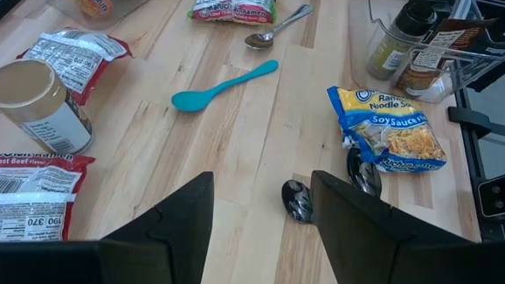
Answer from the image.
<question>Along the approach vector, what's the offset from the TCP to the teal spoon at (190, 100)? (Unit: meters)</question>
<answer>It's 0.279 meters.</answer>
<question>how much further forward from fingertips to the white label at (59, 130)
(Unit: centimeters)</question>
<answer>Around 17.6 centimeters forward.</answer>
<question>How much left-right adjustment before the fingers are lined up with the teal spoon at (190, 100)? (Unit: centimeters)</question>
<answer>Maybe 8.0 centimeters to the left.</answer>
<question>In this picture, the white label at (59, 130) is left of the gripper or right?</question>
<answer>Left, as far as I can tell.</answer>
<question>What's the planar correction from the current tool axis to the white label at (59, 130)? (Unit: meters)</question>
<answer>You'd move 0.197 meters to the left and 0.039 meters down.</answer>
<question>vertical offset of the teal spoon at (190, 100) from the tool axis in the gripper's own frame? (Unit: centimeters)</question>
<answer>In the gripper's frame, the vertical correction needed to align with the teal spoon at (190, 100) is 3.2 centimeters down.</answer>
